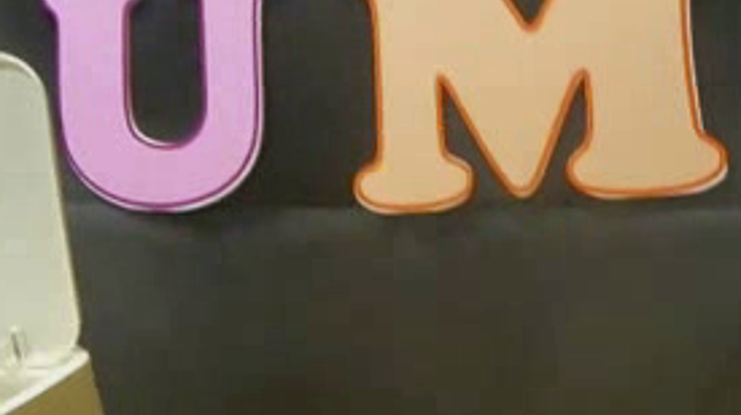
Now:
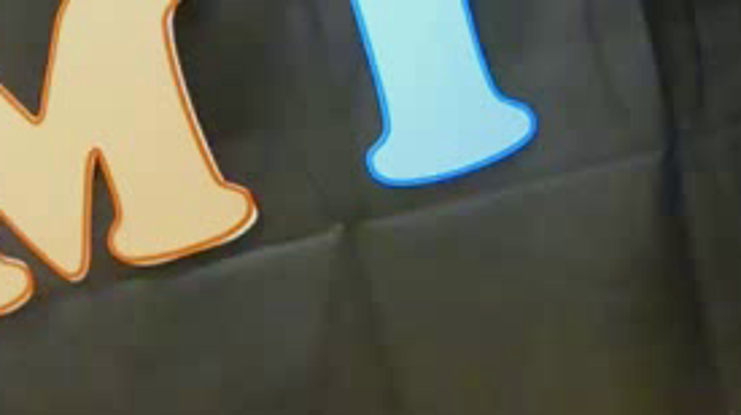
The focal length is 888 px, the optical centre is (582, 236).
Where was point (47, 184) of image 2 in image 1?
[521, 93]
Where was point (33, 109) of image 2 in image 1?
[529, 16]
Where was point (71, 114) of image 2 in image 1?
[567, 30]
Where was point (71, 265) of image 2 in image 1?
[520, 179]
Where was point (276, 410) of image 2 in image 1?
[690, 366]
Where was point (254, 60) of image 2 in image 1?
out of view
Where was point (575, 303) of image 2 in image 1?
out of view
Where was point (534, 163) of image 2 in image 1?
out of view
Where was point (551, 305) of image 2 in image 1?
out of view
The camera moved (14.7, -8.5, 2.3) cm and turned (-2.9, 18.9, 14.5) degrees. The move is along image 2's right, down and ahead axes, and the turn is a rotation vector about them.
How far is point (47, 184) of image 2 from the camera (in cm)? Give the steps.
In image 1: (521, 93)
Lens distortion: too large to triangulate
Depth ≈ 71.5 cm
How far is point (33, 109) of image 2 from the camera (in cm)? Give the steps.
In image 1: (529, 16)
Lens distortion: too large to triangulate
Depth ≈ 71.2 cm
